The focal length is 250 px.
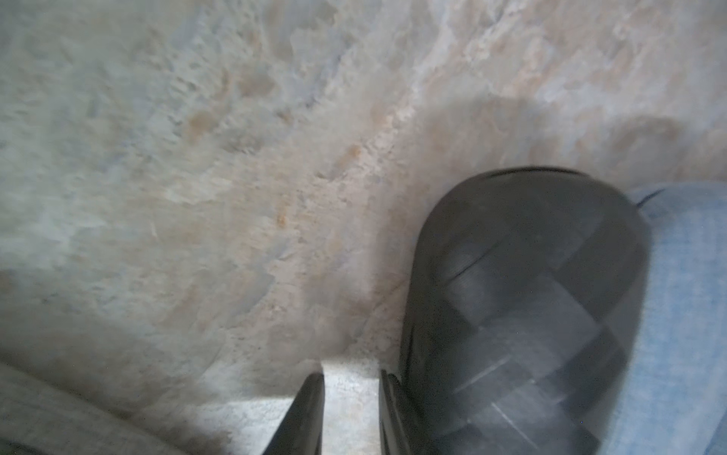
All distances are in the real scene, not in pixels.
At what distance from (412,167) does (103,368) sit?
108mm

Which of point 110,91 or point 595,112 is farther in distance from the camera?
point 595,112

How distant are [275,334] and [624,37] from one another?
5.33 inches

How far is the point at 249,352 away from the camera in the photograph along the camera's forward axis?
8.3 cm

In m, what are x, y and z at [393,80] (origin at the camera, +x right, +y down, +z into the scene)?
(0.011, -0.039, 0.067)

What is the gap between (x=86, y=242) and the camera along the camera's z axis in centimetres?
6.5

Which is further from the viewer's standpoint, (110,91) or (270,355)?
(270,355)

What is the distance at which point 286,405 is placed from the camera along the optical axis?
0.302ft

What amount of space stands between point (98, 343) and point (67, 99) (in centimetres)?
6.1

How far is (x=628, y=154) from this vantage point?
8.7 centimetres

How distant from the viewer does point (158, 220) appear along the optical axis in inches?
2.64

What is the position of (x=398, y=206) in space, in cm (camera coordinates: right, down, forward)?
(1.4, -0.9, 7.8)

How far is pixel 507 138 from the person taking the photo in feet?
0.254

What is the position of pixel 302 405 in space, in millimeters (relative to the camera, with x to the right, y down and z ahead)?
(-15, 46, 75)

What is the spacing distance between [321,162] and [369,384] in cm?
7.8

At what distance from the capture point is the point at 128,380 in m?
0.078

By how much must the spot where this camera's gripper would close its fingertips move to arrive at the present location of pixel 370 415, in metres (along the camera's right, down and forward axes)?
(0.007, 0.015, 0.006)

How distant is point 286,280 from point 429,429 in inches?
2.25

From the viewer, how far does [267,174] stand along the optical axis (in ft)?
0.225

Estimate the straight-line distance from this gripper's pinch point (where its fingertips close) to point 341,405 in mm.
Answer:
10

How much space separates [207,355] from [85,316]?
3.3cm

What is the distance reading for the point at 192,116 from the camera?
0.203ft

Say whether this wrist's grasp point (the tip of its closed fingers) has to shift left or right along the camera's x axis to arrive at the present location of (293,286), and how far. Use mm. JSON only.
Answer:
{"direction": "left", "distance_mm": 19}
